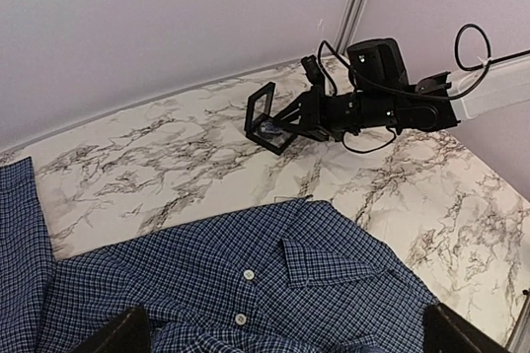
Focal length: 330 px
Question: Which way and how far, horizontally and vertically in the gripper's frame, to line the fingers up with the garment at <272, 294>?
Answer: Left by 13 mm; down by 212 mm.

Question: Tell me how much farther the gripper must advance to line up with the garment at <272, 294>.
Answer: 201 mm.

